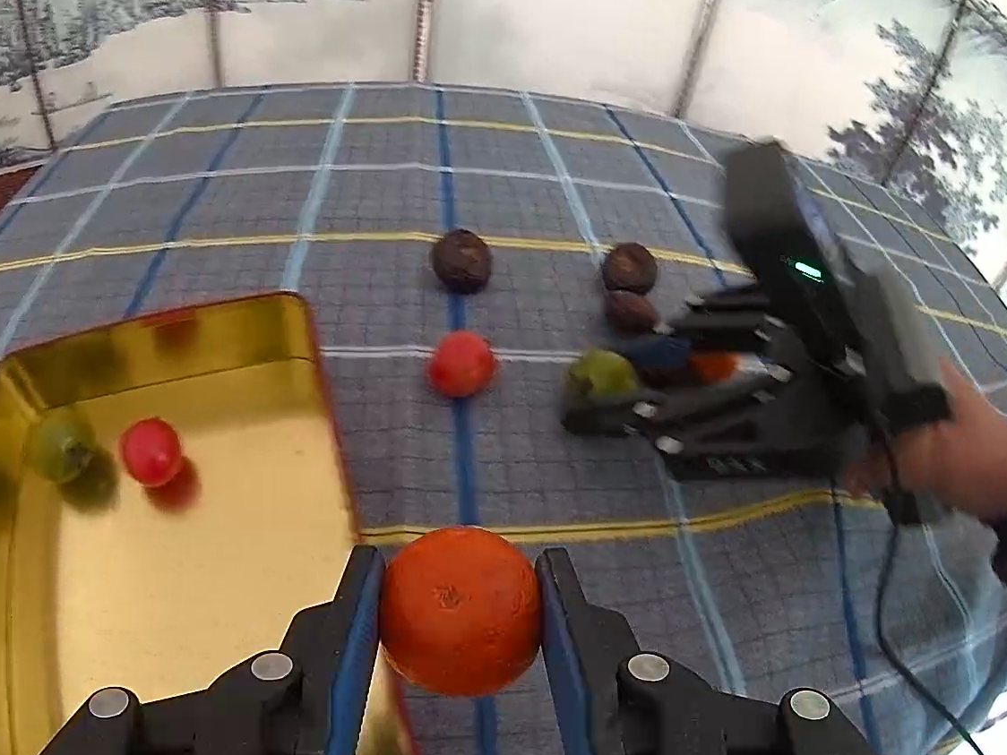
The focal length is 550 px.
Considering only width, is the dark fruit near (x=461, y=262) too wide to pass between fingers opened to 1.8 cm?
Yes.
Relative to where the dark fruit near (x=461, y=262) is, is the small orange near (x=461, y=594) farther from the lens or closer to it?
Closer.
Does the red fruit near (x=461, y=367) come in wider than 2 cm?
Yes.
If the robot picked up the small orange near (x=461, y=594) and carried it to the red fruit near (x=461, y=367), would that object end up farther from the camera or closer to it than where it started?
Farther.
Direction in the image for moving the red fruit near (x=461, y=367) to the small orange near (x=461, y=594)? Answer up or down.
Down.
Considering only the vertical axis of the image, is the dark fruit near (x=461, y=262) down or up from the small orange near (x=461, y=594)?
Up.
